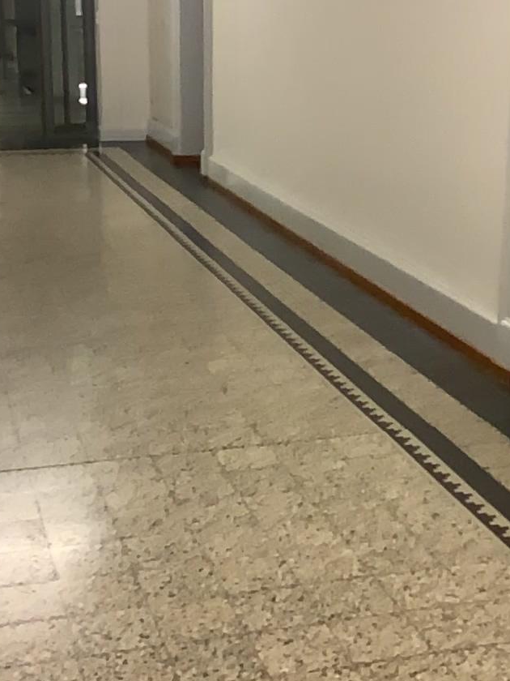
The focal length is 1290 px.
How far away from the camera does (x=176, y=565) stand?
343 centimetres

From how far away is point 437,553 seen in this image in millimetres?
3513

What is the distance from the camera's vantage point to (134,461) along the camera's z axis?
4.13 m

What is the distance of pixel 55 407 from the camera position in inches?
182

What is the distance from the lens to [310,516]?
12.3ft

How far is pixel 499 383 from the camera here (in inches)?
195

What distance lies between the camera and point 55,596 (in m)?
3.26
